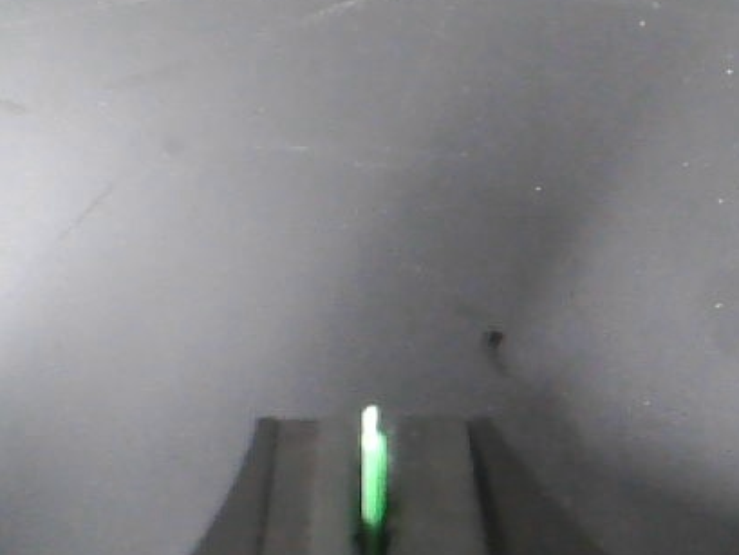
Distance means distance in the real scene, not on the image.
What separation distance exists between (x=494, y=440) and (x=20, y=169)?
0.545 feet

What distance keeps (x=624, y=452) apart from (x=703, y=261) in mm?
48

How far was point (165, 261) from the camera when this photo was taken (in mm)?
210

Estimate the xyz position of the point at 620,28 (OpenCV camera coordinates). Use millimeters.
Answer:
(55, -55, 194)

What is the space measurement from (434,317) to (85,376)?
8.3 cm

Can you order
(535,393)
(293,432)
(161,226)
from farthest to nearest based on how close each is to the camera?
(161,226)
(535,393)
(293,432)

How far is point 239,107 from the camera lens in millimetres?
214

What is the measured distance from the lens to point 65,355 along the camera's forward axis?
0.697 ft

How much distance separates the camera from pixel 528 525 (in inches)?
3.42

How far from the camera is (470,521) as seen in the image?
0.094 meters

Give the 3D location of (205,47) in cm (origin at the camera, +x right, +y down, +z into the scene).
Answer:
(-4.1, -5.7, 22.1)

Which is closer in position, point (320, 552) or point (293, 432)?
point (320, 552)

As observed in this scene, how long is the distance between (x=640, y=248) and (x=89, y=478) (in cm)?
13.2

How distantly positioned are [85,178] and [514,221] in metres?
0.106

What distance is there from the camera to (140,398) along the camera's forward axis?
8.07 inches

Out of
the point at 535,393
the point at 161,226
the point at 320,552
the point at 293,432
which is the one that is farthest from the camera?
the point at 161,226

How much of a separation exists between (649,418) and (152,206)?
0.400ft

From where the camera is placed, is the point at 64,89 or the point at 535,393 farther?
the point at 64,89

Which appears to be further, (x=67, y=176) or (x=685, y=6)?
(x=67, y=176)

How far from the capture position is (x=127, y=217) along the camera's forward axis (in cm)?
21.6

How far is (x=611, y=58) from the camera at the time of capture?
19.4cm

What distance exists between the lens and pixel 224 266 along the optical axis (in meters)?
0.206

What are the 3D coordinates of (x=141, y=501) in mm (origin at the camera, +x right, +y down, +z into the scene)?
(-50, 50, 200)
